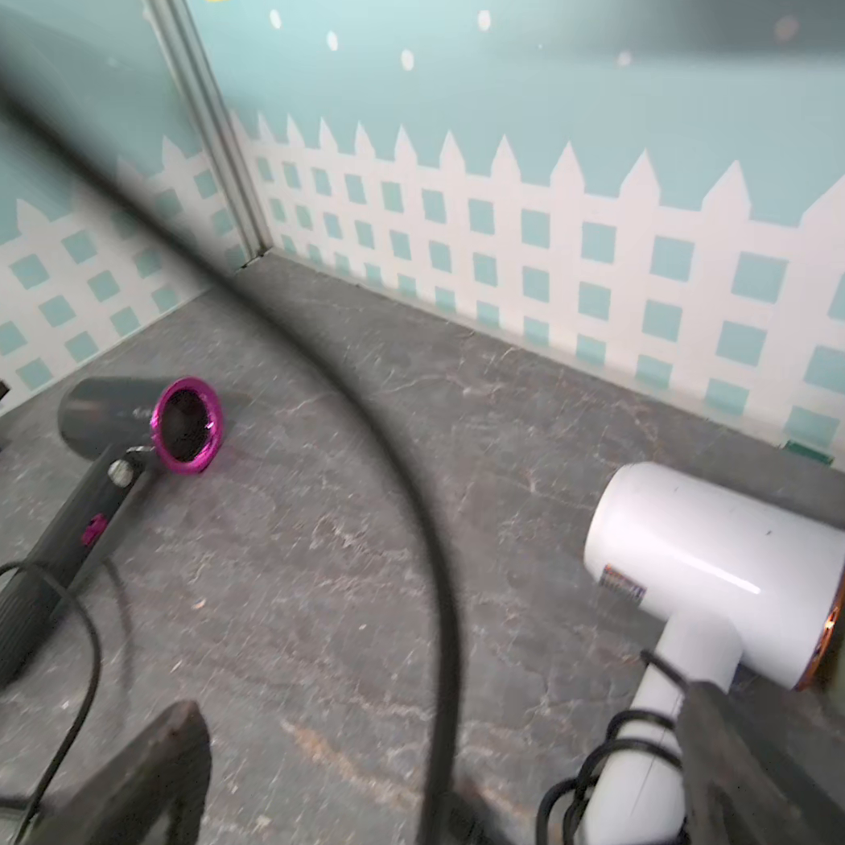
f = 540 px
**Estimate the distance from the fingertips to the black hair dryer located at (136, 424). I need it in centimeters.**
approx 40.0 centimeters

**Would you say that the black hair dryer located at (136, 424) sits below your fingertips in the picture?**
no

